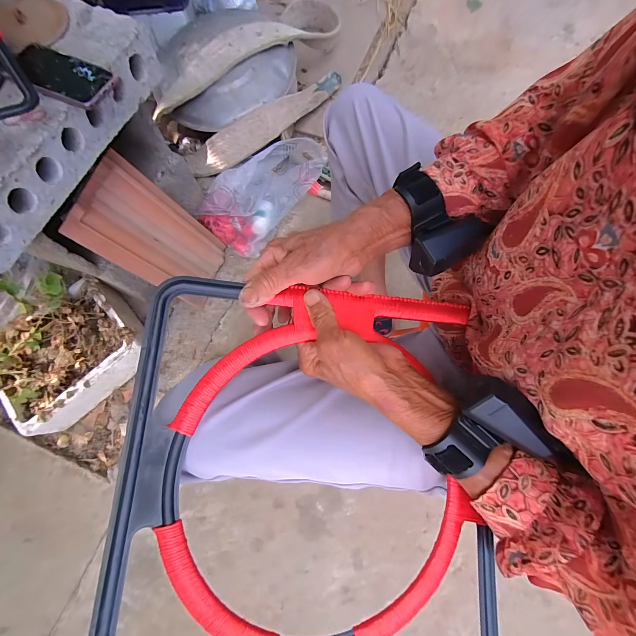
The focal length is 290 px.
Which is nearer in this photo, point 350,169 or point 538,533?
point 538,533

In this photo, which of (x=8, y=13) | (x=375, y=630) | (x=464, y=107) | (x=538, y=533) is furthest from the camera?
(x=464, y=107)

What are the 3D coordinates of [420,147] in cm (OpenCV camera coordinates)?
(16.3, -27.3, 46.1)

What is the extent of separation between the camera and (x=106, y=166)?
22.63 inches

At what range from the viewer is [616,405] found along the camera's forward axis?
0.153 metres

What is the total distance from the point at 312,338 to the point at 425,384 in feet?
0.355

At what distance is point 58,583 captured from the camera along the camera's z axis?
62.4cm

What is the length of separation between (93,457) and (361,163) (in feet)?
2.923

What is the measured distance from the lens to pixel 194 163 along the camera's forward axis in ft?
3.231

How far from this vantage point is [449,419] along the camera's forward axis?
0.235 metres

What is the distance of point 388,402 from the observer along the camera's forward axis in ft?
0.764

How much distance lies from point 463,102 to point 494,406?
4.094 feet

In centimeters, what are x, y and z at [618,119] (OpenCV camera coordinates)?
(16.2, -10.7, 15.6)

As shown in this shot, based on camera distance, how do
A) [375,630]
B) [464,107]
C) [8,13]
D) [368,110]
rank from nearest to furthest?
[375,630], [368,110], [8,13], [464,107]

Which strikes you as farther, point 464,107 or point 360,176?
point 464,107

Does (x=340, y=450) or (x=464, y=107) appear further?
(x=464, y=107)

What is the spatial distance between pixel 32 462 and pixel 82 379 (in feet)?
0.884

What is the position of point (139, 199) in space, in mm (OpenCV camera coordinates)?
(-404, -269, 652)

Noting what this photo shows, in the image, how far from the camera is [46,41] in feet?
1.564

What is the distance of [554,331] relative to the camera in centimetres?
19.4

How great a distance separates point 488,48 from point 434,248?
4.680ft

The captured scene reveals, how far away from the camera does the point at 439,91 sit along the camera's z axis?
3.427ft

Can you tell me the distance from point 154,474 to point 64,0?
0.824 meters
